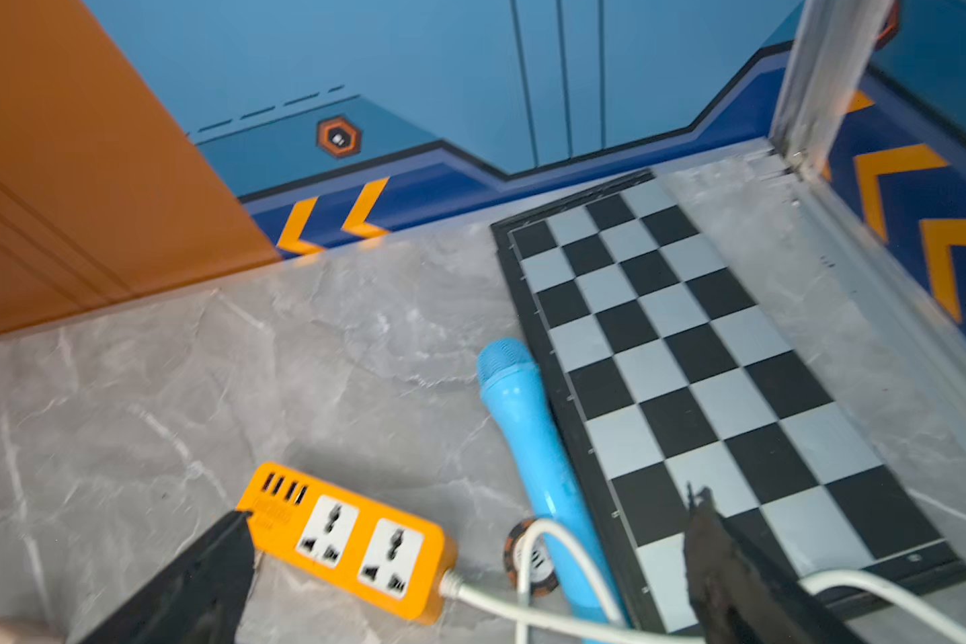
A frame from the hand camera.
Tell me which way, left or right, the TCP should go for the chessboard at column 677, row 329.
right
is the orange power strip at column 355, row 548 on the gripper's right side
No.
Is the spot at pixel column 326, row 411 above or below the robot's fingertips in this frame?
Above.
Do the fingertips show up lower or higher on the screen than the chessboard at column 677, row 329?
Lower.
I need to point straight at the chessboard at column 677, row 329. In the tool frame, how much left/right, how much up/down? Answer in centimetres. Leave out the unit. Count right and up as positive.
[14, -9]
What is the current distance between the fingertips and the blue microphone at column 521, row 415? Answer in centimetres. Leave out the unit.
22
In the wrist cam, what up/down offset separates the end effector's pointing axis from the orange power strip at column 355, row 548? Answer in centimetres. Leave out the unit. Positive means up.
-19
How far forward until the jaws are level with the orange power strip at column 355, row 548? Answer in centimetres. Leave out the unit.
12
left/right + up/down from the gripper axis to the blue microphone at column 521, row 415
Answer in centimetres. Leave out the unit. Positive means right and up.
[3, -13]
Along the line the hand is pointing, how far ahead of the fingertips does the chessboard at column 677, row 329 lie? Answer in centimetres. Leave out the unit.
21
